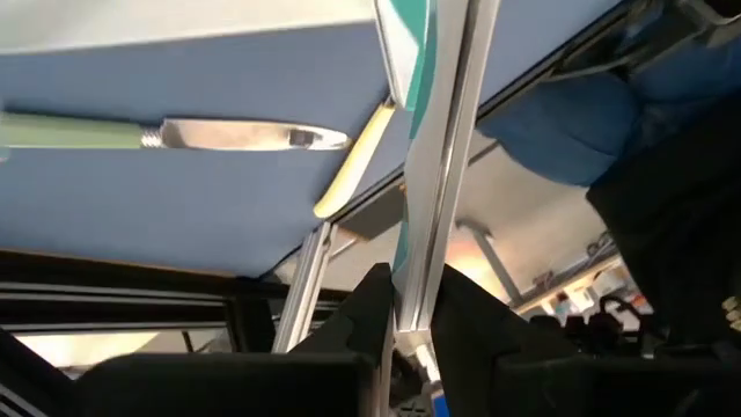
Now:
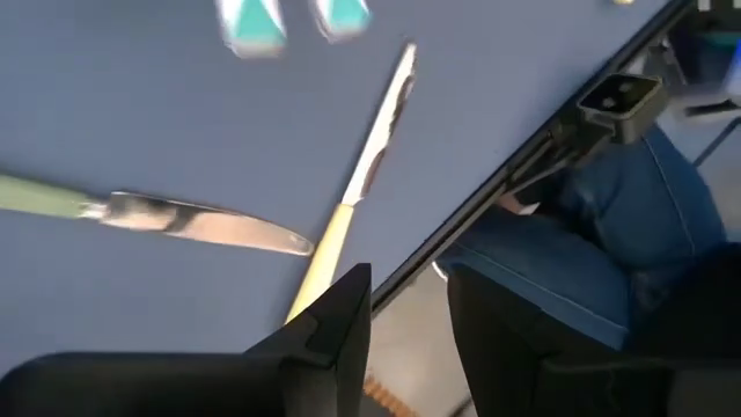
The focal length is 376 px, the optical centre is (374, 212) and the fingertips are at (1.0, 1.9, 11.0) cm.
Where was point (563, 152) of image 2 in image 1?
[631, 43]
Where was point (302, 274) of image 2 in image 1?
[338, 166]
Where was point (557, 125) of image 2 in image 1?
[640, 4]
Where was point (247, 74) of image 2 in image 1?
out of view
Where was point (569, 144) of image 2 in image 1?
[642, 35]
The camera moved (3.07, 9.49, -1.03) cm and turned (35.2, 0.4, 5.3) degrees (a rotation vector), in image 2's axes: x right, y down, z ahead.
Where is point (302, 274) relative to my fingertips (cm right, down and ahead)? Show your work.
In image 1: (338, 166)
Lens distortion: small
Without the rotation = (338, 166) rotated by (-35.2, -0.4, -5.3) degrees = (338, 418)
Parallax in y = 418 − 274 = 144 px
Pixels from centre = 418 − 212 = 206 px
Depth = (focal length × move down − pixels from centre × move ahead) ÷ parallax = (376 × 9.49 − 206 × (-1.03)) ÷ 144 = (3568.24 − (-212.18)) ÷ 144 = 3780.42 ÷ 144 = 26.3 cm
Right of the camera = (x − centre x) × depth ÷ focal length = (302 − 374) × 26.3 ÷ 376 = -5.0 cm
Down from the camera = (y − centre y) × depth ÷ focal length = (274 − 212) × 26.3 ÷ 376 = 4.3 cm
From the fingertips = (right, down, depth) − fingertips = (-5.0, 4.3, 26.3) − (1.0, 1.9, 11.0) = (-6.0, 2.4, 15.3) cm
If I closed now, would that point be between the fingertips? no
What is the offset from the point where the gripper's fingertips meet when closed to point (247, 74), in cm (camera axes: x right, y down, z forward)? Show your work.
In image 1: out of view, so can't triangulate
Depth by eye ≈ 19.8 cm
Right of the camera = (x − centre x) × depth ÷ focal length = (247 − 374) × 19.8 ÷ 376 = -6.7 cm
Down from the camera = (y − centre y) × depth ÷ focal length = (74 − 212) × 19.8 ÷ 376 = -7.3 cm
From the fingertips = (right, down, depth) − fingertips = (-6.7, -7.3, 19.8) − (1.0, 1.9, 11.0) = (-7.7, -9.2, 8.8) cm
If I closed now, would that point be between the fingertips? no
